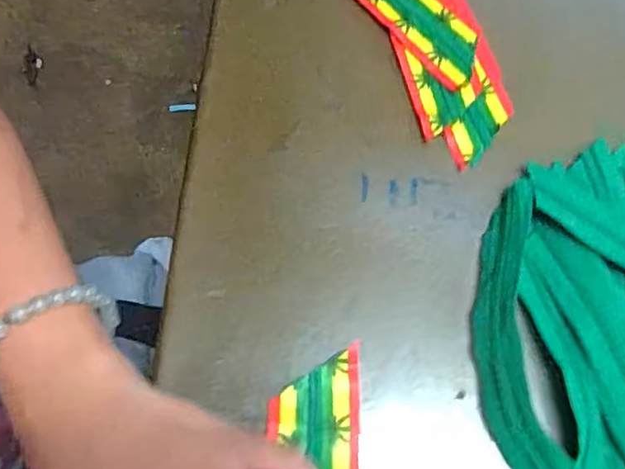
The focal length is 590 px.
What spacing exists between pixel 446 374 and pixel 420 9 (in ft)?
0.78

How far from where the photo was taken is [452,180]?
350 millimetres

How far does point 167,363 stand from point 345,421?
95 mm

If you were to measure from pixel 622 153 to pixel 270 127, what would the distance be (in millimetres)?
215

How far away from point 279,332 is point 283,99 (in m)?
0.14

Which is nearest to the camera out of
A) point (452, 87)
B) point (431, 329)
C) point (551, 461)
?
point (551, 461)

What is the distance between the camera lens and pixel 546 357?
29.7 cm

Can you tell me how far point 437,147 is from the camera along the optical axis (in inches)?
14.02

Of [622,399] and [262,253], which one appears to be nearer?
[622,399]

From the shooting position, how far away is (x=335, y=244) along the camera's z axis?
0.34 m

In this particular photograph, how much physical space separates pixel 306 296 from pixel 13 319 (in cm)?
14.1

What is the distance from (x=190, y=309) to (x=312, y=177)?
0.334 ft

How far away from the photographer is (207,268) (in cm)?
33.5

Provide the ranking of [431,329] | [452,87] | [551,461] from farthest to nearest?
1. [452,87]
2. [431,329]
3. [551,461]

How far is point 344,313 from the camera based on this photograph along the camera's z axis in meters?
0.33

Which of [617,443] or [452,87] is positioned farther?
[452,87]

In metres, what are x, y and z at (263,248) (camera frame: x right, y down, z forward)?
(-0.027, 0.007, 0.340)

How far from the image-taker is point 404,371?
313 millimetres

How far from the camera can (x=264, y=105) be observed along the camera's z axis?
362 millimetres

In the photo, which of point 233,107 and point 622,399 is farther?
point 233,107

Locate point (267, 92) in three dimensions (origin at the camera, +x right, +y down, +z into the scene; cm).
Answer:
(-2.7, -9.0, 36.5)

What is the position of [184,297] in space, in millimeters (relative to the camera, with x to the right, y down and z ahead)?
(-68, 33, 329)

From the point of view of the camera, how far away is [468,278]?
1.075 ft
